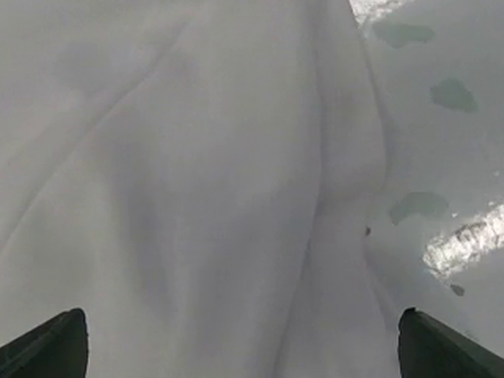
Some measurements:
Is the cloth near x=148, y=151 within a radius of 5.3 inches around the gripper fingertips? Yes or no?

Yes.

